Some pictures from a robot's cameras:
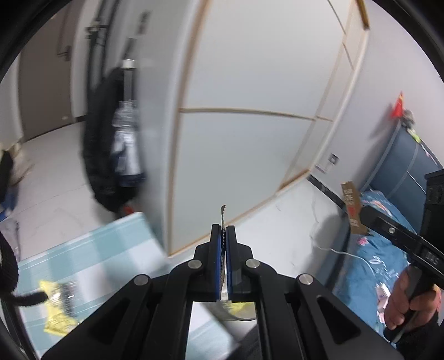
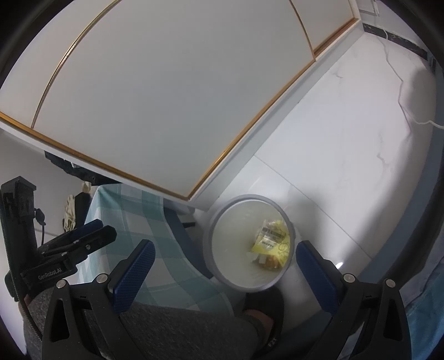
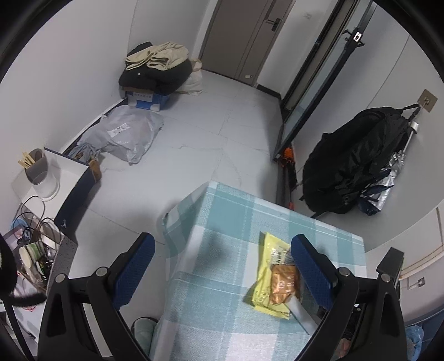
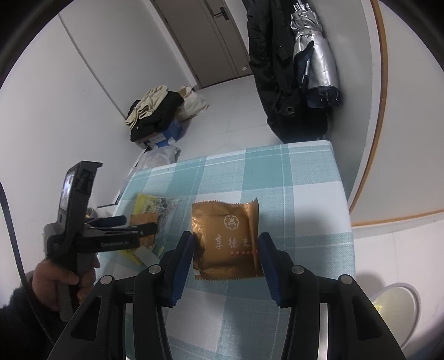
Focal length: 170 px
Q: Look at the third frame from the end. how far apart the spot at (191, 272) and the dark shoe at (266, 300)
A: It comes to 22.4 cm.
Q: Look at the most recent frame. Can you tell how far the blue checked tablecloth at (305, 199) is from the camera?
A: Somewhere near 19.2 cm.
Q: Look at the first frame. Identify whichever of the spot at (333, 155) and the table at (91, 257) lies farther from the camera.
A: The spot at (333, 155) is the farther one.
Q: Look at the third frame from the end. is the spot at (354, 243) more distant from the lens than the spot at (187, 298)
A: Yes
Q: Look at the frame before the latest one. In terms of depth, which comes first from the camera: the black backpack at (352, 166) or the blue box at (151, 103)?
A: The black backpack.
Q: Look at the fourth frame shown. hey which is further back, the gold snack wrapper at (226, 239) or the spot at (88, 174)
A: The spot at (88, 174) is farther.
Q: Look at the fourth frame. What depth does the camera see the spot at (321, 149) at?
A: Maybe 22.5 cm.
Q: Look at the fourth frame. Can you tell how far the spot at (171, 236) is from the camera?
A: About 23.9 cm from the camera.
